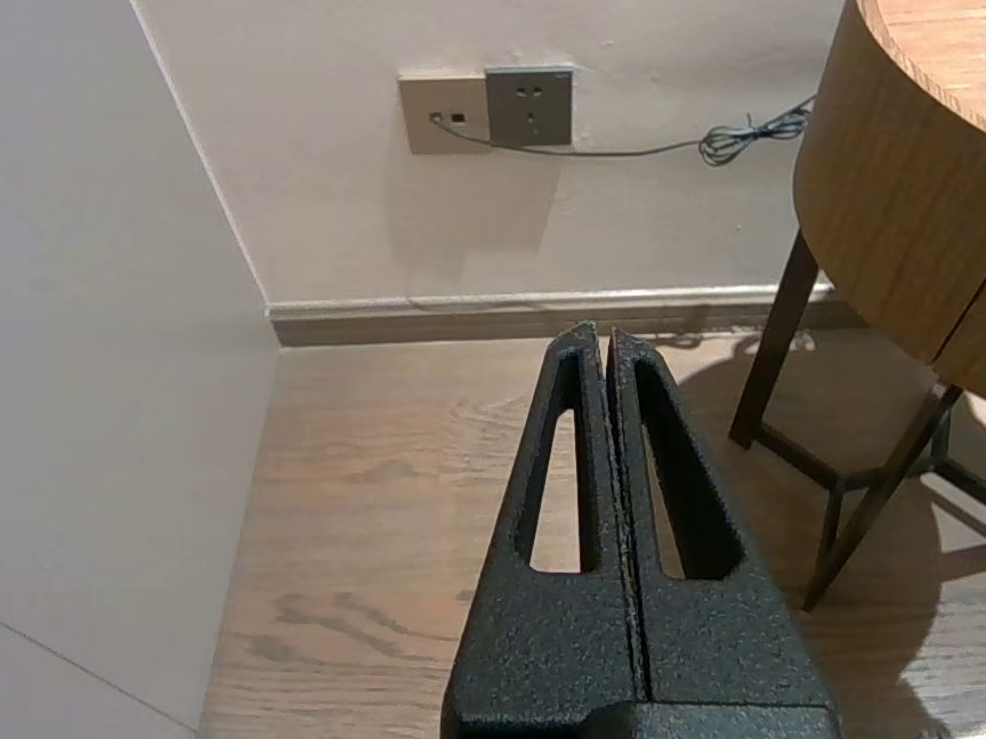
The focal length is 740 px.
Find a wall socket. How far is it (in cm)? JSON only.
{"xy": [508, 106], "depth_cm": 76.0}
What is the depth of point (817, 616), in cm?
80.8
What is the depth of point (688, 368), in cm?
101.5
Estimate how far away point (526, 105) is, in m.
0.76
